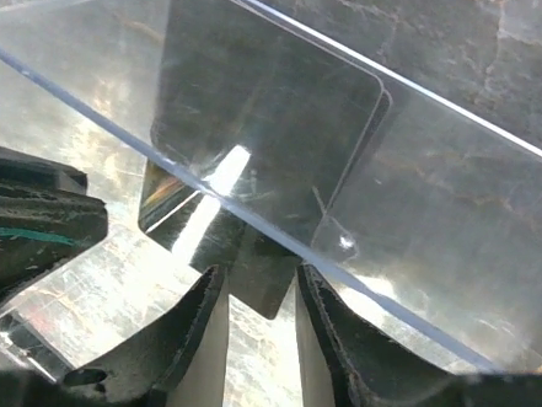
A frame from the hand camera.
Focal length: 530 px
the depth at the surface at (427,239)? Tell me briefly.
The distance from the camera to the surface at (427,239) is 13.2 centimeters.
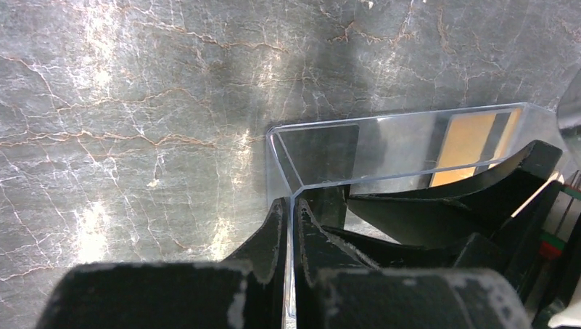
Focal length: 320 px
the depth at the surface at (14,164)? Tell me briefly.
The distance from the camera to the surface at (14,164) is 15.5 centimeters.
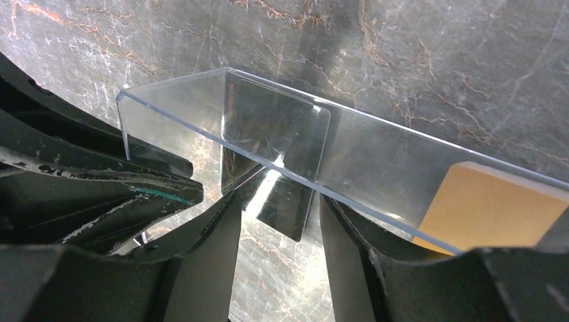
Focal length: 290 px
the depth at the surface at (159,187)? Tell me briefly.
The distance from the camera to the surface at (159,187) is 13.6 centimeters.
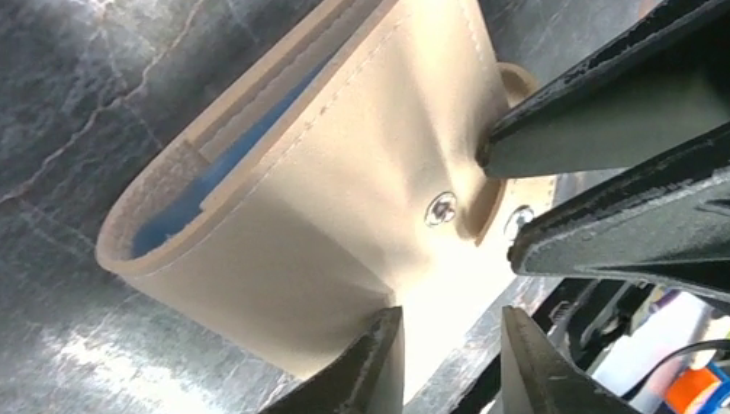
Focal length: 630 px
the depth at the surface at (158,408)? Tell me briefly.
The distance from the camera to the surface at (158,408) is 13.6 centimeters.
